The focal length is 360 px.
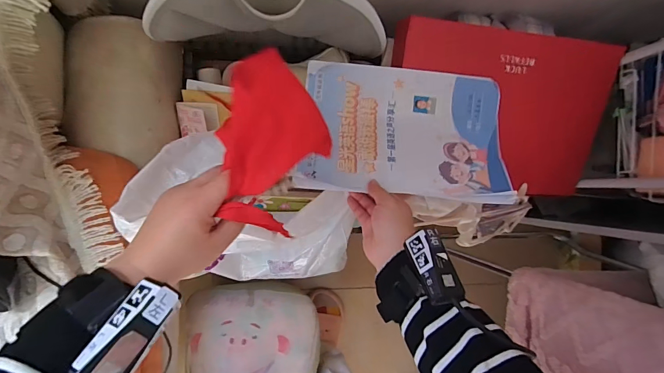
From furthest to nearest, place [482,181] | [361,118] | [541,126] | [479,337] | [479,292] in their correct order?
[479,292]
[541,126]
[361,118]
[482,181]
[479,337]

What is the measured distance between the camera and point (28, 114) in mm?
442

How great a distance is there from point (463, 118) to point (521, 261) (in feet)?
2.953

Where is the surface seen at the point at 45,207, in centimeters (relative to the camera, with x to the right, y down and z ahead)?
(-37.7, 2.8, 47.3)

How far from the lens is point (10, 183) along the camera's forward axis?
430 millimetres

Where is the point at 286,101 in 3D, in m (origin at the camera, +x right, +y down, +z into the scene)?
(-0.041, -0.078, 0.330)

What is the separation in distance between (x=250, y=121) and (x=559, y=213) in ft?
2.968

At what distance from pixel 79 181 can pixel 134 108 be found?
0.131m

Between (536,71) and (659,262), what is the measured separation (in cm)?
35.1

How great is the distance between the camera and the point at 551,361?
1.730 ft

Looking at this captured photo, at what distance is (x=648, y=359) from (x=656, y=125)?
1.110 feet

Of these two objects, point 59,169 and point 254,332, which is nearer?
point 59,169

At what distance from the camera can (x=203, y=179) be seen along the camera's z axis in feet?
1.031

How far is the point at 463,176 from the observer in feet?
1.610

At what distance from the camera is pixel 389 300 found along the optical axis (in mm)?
379

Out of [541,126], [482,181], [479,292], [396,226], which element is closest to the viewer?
[396,226]

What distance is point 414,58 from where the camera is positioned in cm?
53.8

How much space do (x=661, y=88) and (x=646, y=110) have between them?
1.59 inches

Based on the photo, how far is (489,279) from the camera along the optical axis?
70.0 cm

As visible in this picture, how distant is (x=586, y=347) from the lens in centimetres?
48.5

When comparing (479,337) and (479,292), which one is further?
(479,292)

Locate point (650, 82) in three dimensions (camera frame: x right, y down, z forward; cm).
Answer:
(49.6, -16.3, 56.0)

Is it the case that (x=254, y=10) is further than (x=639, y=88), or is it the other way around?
(x=639, y=88)
